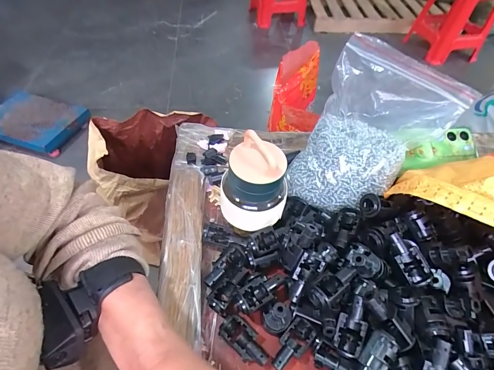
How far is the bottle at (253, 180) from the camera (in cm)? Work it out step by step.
Edges: (250, 129), (250, 231)
True size ≈ 11.3 cm
Apparent size = 231 − 129 = 102 px
Focal length ≈ 290 px
Distance from the camera = focal length × true size / apparent size = 290 × 11.3 / 102 = 32.1 cm
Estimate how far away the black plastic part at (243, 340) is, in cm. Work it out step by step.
Edges: (224, 319), (265, 363)
True size ≈ 6.0 cm
Apparent size = √((265 − 224)² + (363 − 319)²) = 60 px
Distance from the camera = focal length × true size / apparent size = 290 × 6.0 / 60 = 29.0 cm
